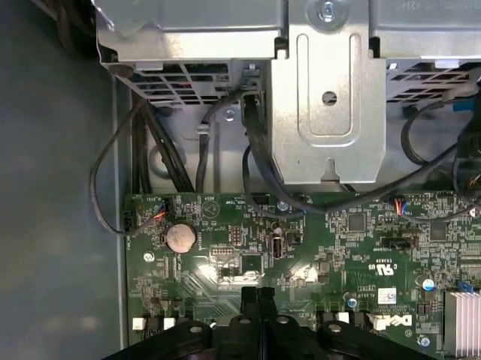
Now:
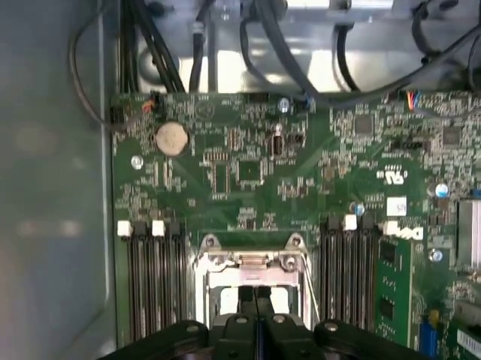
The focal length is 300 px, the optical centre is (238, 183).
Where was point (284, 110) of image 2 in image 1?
[283, 209]
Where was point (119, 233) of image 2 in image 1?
[134, 327]
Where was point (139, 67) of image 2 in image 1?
[149, 162]
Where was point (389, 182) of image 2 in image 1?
[380, 273]
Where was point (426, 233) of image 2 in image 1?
[414, 320]
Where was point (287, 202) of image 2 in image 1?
[286, 292]
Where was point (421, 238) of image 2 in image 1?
[410, 324]
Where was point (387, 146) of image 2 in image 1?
[378, 241]
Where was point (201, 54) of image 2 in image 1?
[207, 152]
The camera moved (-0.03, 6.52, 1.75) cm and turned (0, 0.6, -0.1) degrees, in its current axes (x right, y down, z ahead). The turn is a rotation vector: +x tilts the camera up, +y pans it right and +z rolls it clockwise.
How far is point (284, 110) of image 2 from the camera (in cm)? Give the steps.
In image 1: (283, 209)
Lens distortion: small
Corrected for the turn = (283, 209) rotated by (0, -0.6, 0.1) degrees = (280, 209)
Parallax in y = 209 - 110 = 99 px
Pixels from centre = 209 - 183 = 26 px
Depth = (focal length * move down - pixels from centre * move ahead) / parallax = (300 * 6.52 - 26 * 1.75) / 99 = (1956 - 45.5) / 99 = 1910.5 / 99 = 19.3 cm
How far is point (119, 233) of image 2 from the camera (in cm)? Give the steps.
In image 1: (134, 327)
Lens distortion: small
Corrected for the turn = (134, 327) rotated by (0, -0.6, 0.1) degrees = (130, 327)
Parallax in y = 327 - 233 = 94 px
Pixels from centre = 327 - 183 = 144 px
Depth = (focal length * move down - pixels from centre * move ahead) / parallax = (300 * 6.52 - 144 * 1.75) / 94 = (1956 - 252) / 94 = 1704 / 94 = 18.1 cm
